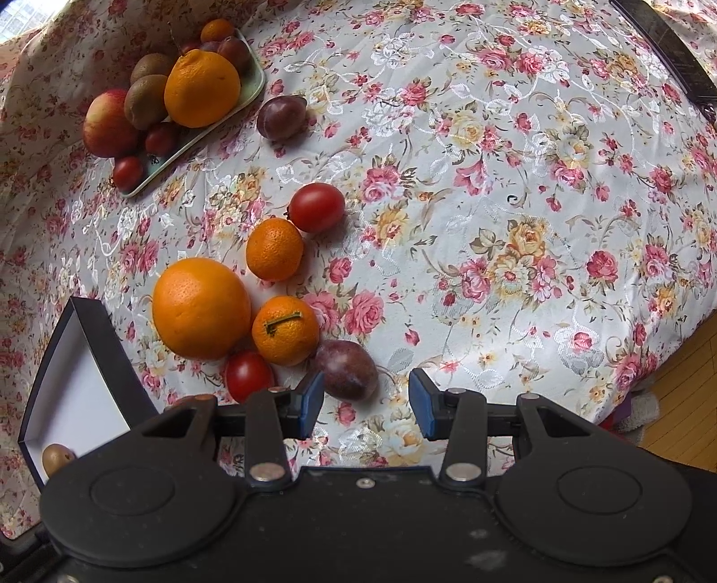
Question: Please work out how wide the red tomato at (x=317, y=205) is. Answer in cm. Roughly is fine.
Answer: Around 3 cm, I'd say.

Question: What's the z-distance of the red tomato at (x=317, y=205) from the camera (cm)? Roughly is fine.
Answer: About 20 cm.

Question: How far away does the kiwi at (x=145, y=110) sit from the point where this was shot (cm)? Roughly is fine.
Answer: I'd estimate 21 cm.

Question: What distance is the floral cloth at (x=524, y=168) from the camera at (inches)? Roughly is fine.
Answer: 8 in.

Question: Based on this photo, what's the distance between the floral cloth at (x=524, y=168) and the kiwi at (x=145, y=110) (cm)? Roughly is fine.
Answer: Close to 31 cm.

